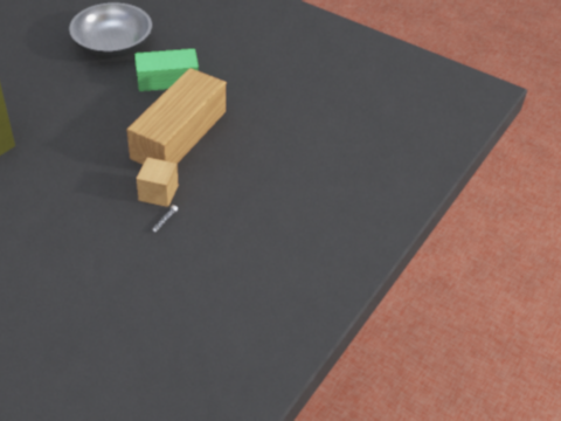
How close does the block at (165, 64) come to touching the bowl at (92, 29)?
14 mm
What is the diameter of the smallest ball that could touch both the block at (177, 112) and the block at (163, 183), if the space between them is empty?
9 mm
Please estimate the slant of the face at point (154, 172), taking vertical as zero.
90°
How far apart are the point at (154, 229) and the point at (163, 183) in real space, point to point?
40 mm
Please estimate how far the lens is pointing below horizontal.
47°
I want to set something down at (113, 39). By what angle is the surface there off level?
0°
